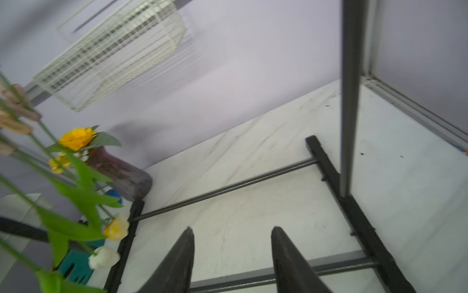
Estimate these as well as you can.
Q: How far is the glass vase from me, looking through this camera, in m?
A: about 0.546 meters
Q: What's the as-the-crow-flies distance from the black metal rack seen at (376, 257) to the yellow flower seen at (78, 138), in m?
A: about 0.641 meters
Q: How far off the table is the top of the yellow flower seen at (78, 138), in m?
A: about 0.277 meters
